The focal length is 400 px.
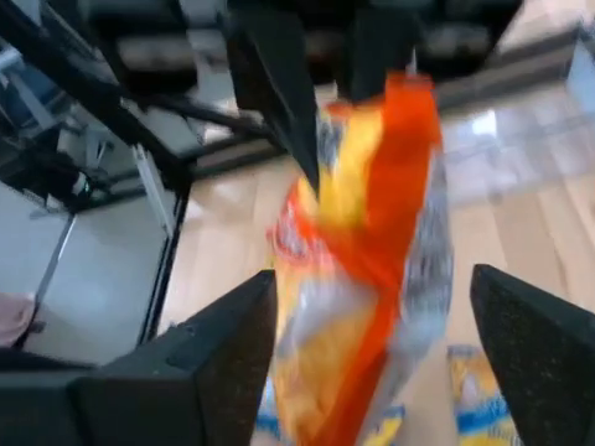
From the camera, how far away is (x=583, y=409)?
2.43 inches

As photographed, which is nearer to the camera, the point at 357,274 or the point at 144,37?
the point at 357,274

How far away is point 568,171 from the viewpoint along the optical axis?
427 millimetres

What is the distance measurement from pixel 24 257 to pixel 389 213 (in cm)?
308.1

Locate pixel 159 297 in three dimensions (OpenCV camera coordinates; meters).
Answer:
(-0.207, 0.113, 0.627)

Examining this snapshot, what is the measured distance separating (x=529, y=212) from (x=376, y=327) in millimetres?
409

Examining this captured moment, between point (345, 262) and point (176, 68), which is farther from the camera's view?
point (176, 68)

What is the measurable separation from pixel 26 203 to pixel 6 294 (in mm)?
803

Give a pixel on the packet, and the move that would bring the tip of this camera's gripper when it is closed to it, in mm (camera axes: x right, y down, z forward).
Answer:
(361, 248), offset (-5, -12, -8)

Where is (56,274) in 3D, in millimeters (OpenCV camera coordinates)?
(-1429, 308, 2526)

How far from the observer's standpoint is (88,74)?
0.568 meters

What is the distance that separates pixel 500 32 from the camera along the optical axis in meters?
0.183

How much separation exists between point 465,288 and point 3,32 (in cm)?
61.4

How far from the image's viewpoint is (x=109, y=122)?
63.1cm

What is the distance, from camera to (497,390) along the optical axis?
0.325 m

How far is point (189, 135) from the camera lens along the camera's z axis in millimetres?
744

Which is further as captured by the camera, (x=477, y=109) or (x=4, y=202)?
(x=4, y=202)

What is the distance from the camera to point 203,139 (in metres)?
0.755
